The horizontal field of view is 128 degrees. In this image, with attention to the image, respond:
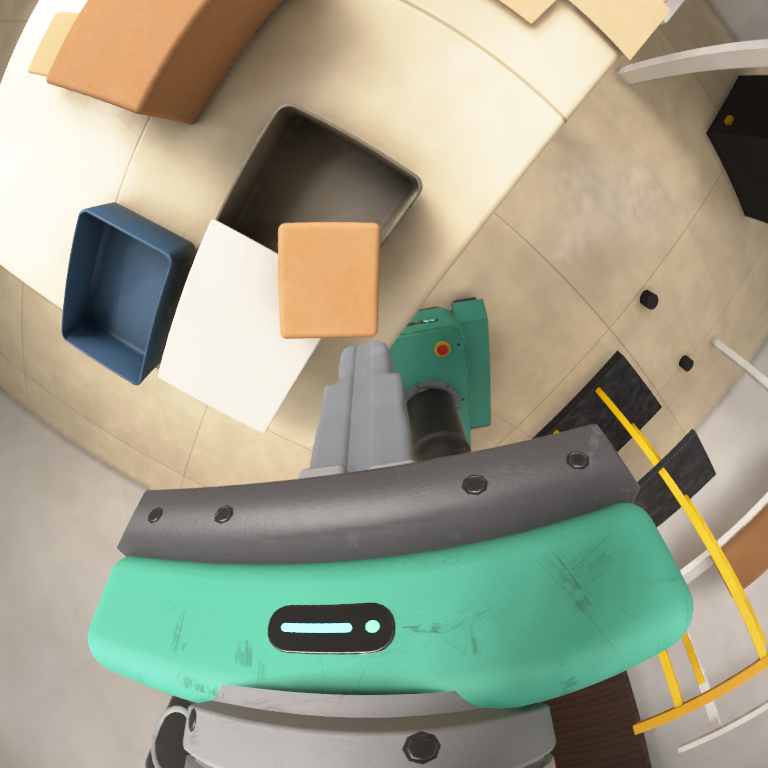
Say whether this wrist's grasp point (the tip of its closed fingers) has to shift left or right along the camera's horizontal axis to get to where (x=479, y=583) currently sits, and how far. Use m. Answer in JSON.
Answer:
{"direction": "right", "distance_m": 0.021}

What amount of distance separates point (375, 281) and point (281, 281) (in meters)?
0.06

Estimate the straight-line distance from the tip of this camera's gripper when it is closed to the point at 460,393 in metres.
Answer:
0.93

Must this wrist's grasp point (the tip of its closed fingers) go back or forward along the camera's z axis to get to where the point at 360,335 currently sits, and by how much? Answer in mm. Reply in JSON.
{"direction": "forward", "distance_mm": 54}

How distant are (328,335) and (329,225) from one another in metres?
0.07

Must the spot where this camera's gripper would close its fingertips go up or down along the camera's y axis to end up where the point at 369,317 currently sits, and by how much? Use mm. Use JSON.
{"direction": "up", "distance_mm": 30}

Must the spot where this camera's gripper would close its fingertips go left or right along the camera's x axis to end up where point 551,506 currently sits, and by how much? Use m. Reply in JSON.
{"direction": "right", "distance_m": 0.035}

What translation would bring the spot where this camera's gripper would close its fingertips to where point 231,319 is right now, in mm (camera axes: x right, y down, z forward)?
(-113, -42, 97)

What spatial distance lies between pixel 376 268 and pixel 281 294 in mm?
57

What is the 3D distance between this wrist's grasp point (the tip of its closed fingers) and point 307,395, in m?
0.22

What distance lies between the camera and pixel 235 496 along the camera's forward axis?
0.07m

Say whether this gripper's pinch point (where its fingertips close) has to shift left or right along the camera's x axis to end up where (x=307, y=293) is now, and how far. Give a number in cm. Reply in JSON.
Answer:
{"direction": "left", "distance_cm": 3.7}

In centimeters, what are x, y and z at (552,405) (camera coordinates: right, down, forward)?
(74.6, 9.5, 139.4)

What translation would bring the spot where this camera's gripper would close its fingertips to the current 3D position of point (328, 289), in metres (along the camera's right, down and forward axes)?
(-0.025, -0.046, 0.040)

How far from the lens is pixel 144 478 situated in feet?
5.28

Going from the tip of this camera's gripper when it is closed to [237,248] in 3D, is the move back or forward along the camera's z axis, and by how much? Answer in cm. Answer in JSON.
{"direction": "forward", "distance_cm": 6.8}

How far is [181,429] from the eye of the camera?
4.626ft

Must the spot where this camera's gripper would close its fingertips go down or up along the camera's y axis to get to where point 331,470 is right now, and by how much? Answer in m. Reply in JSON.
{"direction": "down", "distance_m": 0.030}

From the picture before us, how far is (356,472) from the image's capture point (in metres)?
0.07

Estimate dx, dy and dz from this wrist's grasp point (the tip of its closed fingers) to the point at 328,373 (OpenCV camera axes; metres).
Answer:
(-0.050, -0.001, 0.194)
